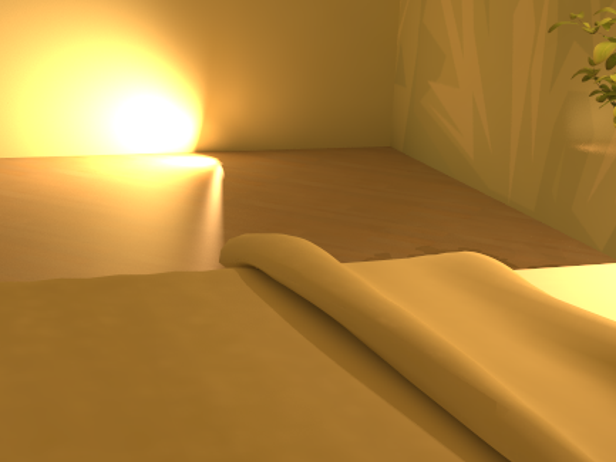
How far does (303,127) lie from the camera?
5.33 m

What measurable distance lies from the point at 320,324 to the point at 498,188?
2.73 metres

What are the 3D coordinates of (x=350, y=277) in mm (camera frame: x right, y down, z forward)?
(69, 76, 2046)

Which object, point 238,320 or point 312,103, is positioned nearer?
point 238,320

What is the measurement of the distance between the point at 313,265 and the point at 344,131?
11.0 ft

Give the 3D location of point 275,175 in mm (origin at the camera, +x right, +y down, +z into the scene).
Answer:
(-127, -214, 4853)

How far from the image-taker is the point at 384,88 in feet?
17.8

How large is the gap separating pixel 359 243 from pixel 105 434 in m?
2.47

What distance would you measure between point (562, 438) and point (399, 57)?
3.97 metres

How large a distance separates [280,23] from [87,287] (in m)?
3.20

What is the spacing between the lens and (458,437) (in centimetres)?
165

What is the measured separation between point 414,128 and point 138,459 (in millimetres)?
3867

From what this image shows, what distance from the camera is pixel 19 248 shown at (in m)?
3.76

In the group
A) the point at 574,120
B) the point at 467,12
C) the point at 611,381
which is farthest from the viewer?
the point at 467,12

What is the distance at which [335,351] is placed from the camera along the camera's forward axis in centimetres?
191

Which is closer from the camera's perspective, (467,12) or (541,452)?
(541,452)

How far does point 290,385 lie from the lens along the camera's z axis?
5.80ft

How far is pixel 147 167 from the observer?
4880 millimetres

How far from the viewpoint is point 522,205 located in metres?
4.49

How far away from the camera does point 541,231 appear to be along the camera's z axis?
4.27m

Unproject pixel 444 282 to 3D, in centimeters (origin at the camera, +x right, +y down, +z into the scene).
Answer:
(24, 9, 227)

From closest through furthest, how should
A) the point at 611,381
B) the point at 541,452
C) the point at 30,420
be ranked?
the point at 541,452 < the point at 30,420 < the point at 611,381

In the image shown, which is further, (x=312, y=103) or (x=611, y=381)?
(x=312, y=103)
